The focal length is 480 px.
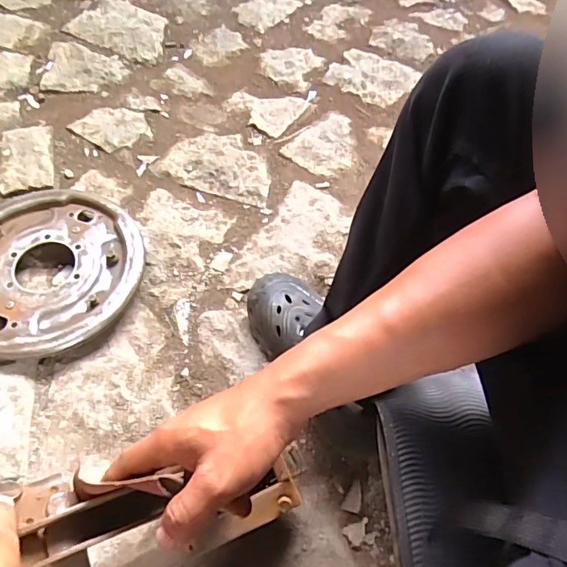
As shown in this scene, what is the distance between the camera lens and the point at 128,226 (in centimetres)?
75.3

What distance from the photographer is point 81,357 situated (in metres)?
0.672

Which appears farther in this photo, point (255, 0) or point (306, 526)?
point (255, 0)

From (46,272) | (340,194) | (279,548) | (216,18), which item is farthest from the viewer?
(216,18)

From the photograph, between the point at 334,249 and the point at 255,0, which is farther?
the point at 255,0

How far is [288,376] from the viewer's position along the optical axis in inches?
12.10

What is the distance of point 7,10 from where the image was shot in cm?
111.2

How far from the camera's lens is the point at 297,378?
1.003 feet

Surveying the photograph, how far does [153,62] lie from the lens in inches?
40.92

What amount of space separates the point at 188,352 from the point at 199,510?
429mm

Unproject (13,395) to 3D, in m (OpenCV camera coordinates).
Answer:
(-0.366, 0.152, 0.627)

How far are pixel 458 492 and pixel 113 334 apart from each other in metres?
0.494

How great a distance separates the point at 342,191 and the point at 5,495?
2.322ft

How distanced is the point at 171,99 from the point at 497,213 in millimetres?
831

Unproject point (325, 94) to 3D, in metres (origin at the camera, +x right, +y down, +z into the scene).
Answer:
(0.091, -0.412, 1.033)

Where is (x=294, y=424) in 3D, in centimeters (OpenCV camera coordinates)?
(0.6, 9.0, 30.8)

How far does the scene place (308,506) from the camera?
598 millimetres

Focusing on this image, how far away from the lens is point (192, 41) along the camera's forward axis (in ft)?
3.583

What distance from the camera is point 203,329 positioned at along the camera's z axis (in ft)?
2.338

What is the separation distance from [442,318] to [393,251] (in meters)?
0.174

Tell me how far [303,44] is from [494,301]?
0.994 m

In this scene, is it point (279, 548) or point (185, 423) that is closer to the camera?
point (185, 423)

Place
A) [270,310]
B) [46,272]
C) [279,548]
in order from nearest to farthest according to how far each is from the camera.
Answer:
[279,548] → [270,310] → [46,272]
